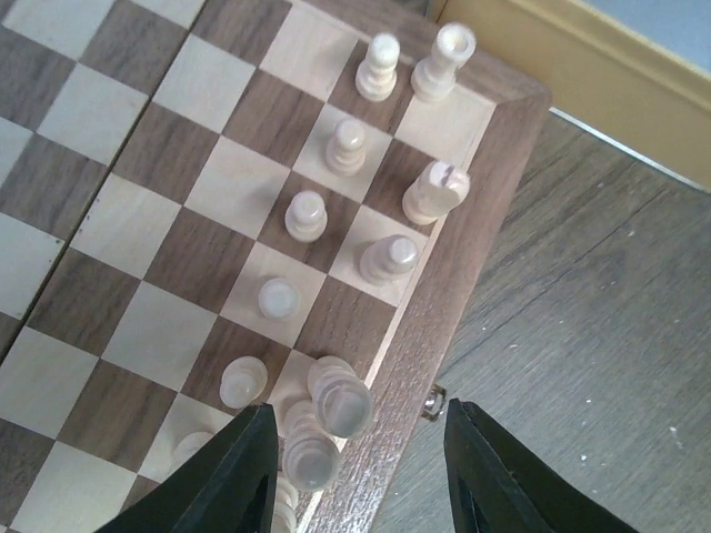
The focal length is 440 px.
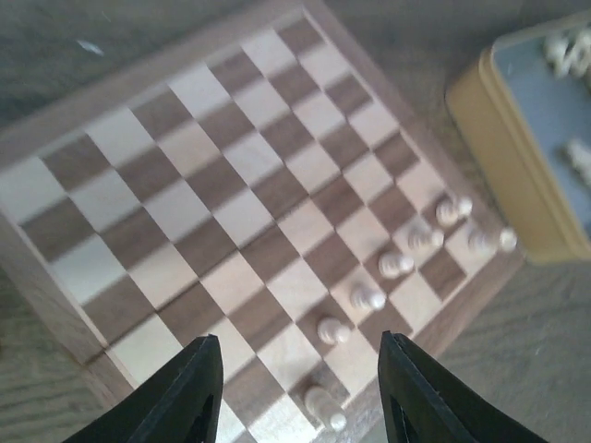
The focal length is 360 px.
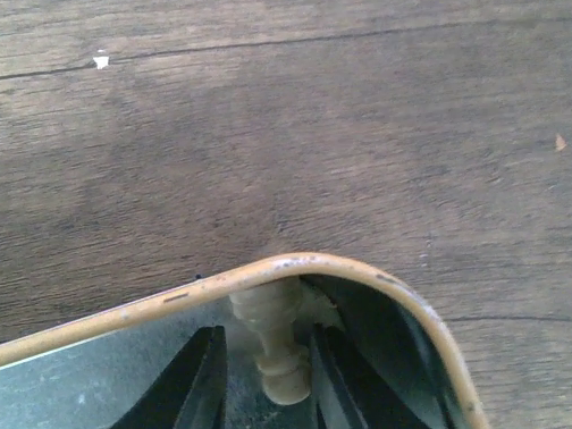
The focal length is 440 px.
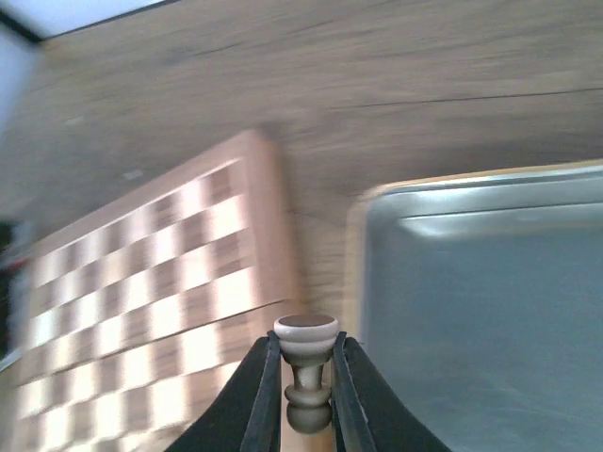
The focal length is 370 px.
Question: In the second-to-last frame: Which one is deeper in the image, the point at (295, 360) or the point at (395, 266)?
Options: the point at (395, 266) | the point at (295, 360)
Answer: the point at (395, 266)

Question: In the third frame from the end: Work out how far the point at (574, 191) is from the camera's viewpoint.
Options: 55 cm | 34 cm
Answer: 34 cm

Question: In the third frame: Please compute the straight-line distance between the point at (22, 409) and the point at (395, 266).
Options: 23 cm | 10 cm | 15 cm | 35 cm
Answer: 10 cm

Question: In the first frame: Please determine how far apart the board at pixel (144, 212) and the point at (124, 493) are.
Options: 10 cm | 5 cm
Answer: 10 cm

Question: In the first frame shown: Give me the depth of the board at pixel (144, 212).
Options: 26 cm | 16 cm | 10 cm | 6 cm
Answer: 16 cm

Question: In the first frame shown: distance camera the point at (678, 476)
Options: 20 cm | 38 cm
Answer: 20 cm

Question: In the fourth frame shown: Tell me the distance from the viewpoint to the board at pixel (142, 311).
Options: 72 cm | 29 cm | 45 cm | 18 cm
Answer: 29 cm

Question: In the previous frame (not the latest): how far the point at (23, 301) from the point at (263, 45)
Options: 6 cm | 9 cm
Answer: 9 cm

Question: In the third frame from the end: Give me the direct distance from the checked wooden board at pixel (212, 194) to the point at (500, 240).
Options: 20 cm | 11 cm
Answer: 20 cm

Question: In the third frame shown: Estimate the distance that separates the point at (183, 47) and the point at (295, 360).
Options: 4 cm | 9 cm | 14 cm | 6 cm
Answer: 9 cm

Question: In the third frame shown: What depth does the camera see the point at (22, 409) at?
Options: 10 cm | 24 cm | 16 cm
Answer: 10 cm

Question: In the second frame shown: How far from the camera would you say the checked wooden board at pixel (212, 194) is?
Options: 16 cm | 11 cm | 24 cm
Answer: 24 cm

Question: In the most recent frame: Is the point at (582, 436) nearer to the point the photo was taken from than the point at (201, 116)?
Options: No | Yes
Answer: Yes

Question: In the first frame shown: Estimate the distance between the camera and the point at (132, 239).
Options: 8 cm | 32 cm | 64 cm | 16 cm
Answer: 16 cm

